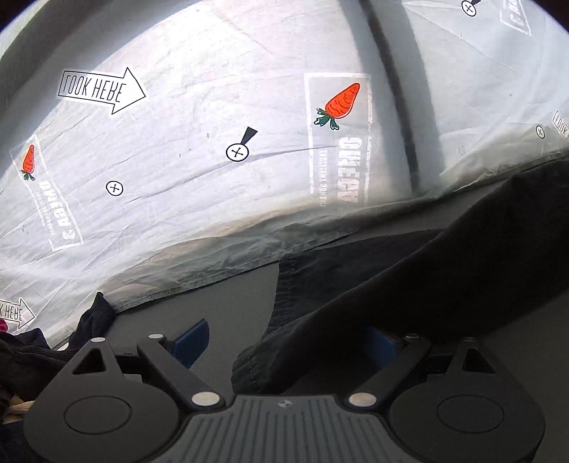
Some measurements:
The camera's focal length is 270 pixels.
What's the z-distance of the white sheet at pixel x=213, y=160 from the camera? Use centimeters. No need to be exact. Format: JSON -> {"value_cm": 32}
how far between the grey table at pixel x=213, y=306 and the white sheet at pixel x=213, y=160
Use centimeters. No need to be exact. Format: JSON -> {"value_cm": 19}
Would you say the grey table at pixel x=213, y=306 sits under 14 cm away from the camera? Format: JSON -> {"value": false}
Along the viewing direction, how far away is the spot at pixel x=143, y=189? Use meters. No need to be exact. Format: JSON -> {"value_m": 0.33}
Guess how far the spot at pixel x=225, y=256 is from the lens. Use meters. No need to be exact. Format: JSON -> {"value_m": 0.39}
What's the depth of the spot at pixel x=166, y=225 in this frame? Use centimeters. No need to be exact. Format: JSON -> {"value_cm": 38}
